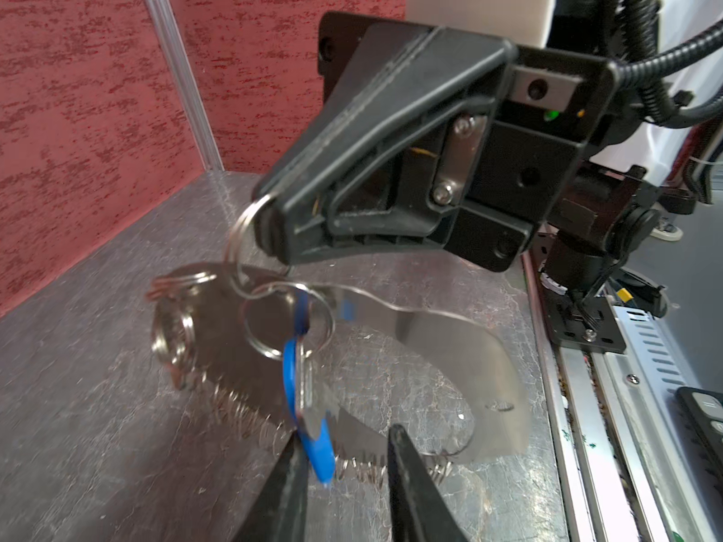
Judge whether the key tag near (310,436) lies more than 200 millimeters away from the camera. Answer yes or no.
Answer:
no
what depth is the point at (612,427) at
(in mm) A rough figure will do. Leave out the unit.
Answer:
285
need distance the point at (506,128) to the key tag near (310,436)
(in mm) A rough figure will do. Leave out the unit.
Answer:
107
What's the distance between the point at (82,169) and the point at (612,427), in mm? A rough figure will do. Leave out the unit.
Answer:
815
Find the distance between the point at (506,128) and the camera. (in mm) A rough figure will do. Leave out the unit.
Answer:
102
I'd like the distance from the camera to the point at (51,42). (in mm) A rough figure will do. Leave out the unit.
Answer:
454
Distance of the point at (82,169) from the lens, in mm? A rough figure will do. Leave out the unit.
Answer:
518
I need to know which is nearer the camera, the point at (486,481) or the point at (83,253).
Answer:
point at (486,481)
